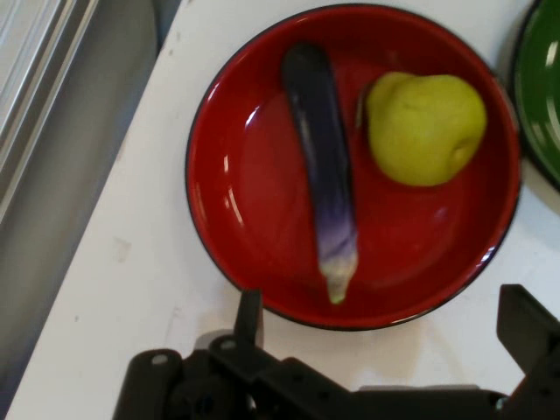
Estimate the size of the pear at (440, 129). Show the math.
Actual size ~ 7.7 cm
Opposite edges: (367, 129), (485, 129)
Size in the image = 485 - 367 = 118 px
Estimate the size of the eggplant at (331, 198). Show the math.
Actual size ~ 18.5 cm
Opposite edges: (301, 42), (348, 283)
Size in the image = sqrt((348 - 301)**2 + (283 - 42)**2) = 246 px
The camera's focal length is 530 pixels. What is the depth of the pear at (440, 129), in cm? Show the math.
Depth = focal length * actual size / size in the image = 530 * 7.7 / 118 = 34.6 cm
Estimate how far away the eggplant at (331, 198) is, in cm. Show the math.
Depth = focal length * actual size / size in the image = 530 * 18.5 / 246 = 39.9 cm
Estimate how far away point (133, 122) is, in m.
0.47
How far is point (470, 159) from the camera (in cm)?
38.9
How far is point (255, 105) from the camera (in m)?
0.44
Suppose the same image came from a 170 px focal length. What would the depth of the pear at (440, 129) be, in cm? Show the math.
Depth = focal length * actual size / size in the image = 170 * 7.7 / 118 = 11.1 cm
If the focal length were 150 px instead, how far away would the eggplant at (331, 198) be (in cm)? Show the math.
Depth = focal length * actual size / size in the image = 150 * 18.5 / 246 = 11.3 cm
